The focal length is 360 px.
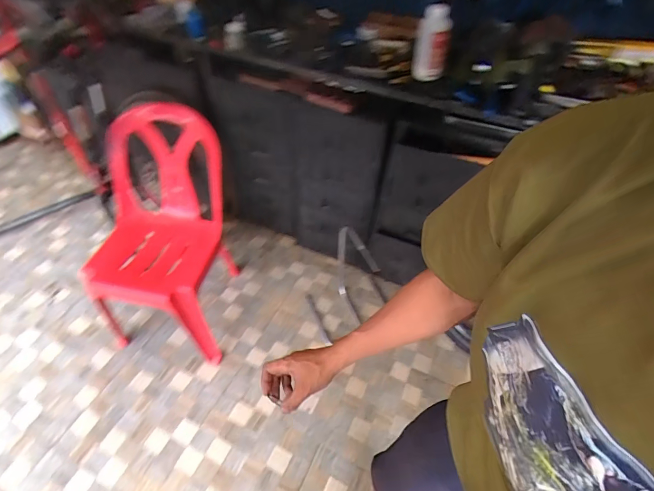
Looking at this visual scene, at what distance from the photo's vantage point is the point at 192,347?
1407mm

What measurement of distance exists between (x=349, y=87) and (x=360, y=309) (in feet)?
2.948

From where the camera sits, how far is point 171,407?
4.294 ft

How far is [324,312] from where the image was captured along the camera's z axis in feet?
5.101

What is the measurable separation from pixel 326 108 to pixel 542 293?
113.7 centimetres

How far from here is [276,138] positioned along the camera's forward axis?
1394 millimetres

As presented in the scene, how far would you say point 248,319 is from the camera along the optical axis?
61.11 inches

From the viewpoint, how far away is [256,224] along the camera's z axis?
1867mm

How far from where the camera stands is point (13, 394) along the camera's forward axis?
4.314ft

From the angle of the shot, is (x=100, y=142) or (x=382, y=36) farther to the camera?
(x=382, y=36)

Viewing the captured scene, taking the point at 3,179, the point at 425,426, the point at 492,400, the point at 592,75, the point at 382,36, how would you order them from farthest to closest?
the point at 3,179
the point at 382,36
the point at 592,75
the point at 425,426
the point at 492,400

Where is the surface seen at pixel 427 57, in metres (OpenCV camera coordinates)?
(0.287, -0.533, 1.030)

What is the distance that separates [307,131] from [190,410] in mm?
1085

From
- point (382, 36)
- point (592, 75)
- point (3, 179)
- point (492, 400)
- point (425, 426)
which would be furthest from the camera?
point (3, 179)

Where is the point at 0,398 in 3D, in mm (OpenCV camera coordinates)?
(-1167, 546, 1299)

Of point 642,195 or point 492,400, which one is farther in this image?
point 492,400

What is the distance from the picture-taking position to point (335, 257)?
1818mm

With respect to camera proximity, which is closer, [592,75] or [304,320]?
[592,75]

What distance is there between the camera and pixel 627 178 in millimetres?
188

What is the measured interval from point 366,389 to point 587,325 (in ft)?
4.016

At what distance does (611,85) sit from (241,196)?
1.433 metres

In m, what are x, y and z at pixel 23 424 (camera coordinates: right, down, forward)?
(-1.049, 0.616, 1.253)

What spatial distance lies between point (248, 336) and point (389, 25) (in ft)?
4.284
